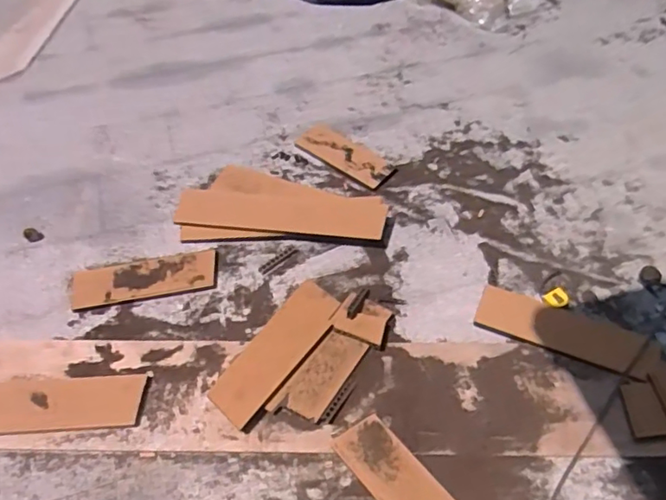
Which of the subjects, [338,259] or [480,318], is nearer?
[480,318]

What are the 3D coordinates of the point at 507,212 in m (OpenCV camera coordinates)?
(0.621, -0.134, 1.992)

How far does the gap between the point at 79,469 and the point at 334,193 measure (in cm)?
120.6

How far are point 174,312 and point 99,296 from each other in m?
0.238

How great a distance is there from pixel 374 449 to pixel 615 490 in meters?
0.614

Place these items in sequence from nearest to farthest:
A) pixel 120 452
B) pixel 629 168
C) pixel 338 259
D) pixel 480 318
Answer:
1. pixel 120 452
2. pixel 480 318
3. pixel 338 259
4. pixel 629 168

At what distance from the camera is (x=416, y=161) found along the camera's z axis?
2.173m

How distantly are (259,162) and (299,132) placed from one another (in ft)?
0.843

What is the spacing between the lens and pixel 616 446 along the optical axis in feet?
4.845

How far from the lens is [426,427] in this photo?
59.92 inches

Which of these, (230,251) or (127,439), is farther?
(230,251)

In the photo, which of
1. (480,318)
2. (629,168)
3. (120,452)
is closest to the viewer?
(120,452)

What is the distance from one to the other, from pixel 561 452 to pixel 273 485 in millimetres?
760

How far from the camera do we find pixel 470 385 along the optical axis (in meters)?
1.588

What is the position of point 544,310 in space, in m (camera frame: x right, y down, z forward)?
(0.660, 0.188, 1.745)

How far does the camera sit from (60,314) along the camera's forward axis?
1.726m

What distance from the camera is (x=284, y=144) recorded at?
7.235 ft

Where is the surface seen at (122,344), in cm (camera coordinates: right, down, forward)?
(-63.0, 28.3, 167.2)

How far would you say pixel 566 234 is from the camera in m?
1.930

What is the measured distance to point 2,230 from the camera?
1.879 metres

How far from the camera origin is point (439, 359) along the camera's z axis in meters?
1.654

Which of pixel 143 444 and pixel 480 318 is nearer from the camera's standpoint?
pixel 143 444

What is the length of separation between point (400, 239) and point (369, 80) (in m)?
0.938
